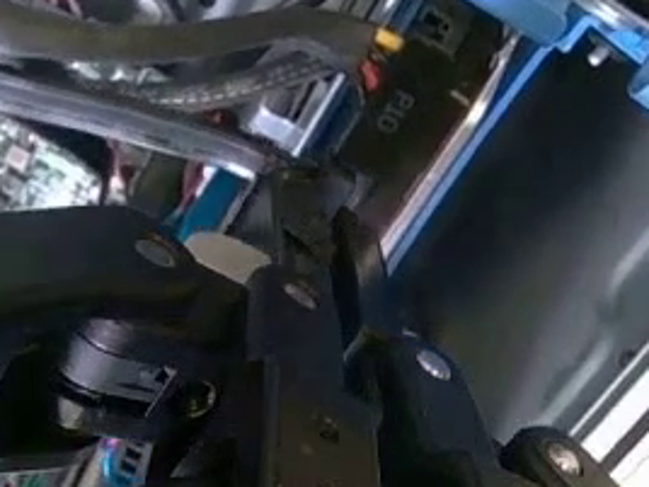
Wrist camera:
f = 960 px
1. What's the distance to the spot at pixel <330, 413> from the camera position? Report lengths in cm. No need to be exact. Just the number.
9
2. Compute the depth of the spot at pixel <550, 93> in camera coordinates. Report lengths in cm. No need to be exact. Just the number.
28
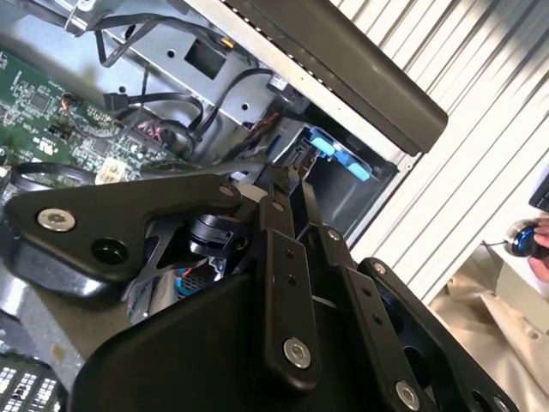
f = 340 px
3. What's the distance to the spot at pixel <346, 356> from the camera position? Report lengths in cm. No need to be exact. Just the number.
8
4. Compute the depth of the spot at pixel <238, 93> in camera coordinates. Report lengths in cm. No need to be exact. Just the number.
25
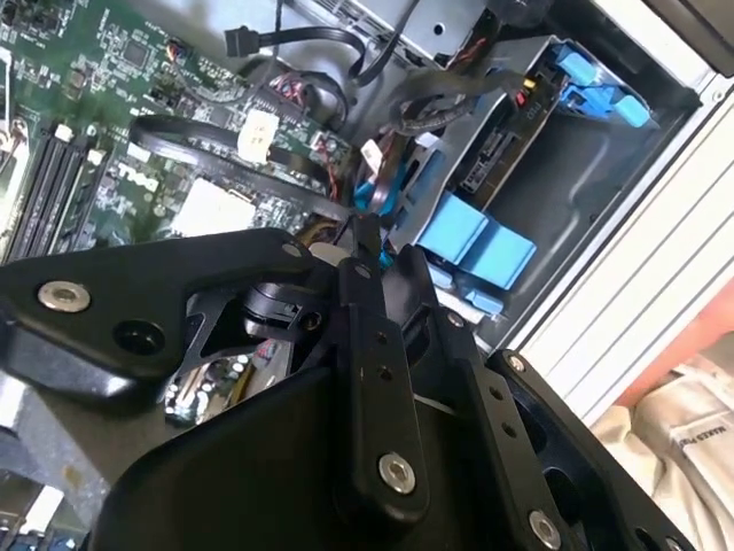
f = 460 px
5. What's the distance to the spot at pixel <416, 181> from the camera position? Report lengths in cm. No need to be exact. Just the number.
24
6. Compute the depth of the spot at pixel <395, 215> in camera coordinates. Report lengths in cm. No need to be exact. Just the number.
24
